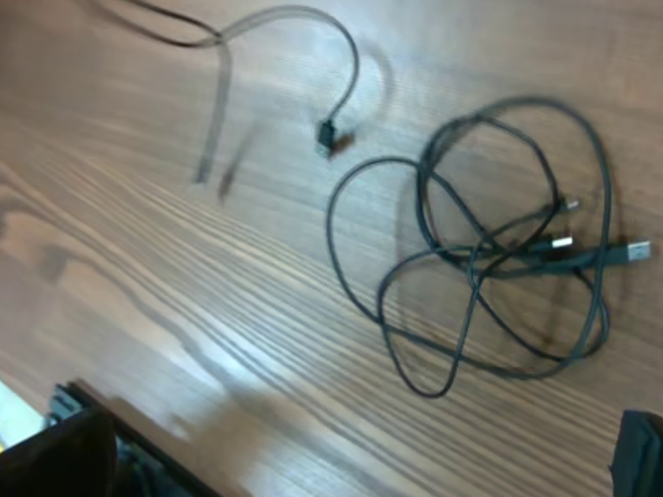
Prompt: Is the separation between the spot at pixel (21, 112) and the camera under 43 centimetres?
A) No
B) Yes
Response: A

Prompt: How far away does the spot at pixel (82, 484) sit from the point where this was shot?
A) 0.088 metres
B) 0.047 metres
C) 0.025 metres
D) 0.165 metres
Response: A

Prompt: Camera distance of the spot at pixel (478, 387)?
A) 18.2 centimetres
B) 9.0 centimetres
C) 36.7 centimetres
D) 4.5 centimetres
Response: C

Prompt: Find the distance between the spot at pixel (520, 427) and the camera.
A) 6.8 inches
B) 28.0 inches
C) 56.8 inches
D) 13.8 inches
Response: D

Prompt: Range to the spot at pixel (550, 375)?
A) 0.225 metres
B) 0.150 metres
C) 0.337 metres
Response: C

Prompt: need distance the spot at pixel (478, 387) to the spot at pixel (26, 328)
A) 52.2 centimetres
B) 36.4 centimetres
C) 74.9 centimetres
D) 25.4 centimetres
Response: A

